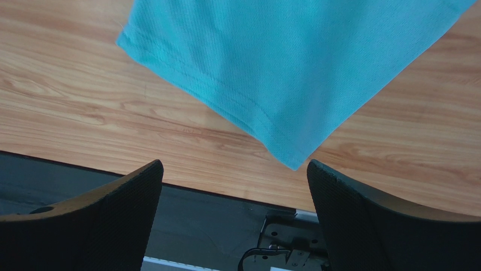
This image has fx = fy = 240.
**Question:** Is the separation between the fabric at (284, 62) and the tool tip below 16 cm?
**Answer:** yep

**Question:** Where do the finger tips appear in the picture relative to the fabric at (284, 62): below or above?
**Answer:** below

